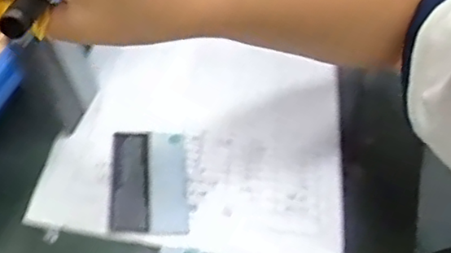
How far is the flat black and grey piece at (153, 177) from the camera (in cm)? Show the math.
Endpoints: (148, 133), (149, 233)
Real span: about 7.1 cm
Span in the image = sqrt((149 - 148)^2 + (233 - 133)^2) = 100 px
Focal length: about 620 px
Distance from the camera = focal length * real span / span in the image = 620 * 7.1 / 100 = 44.0 cm
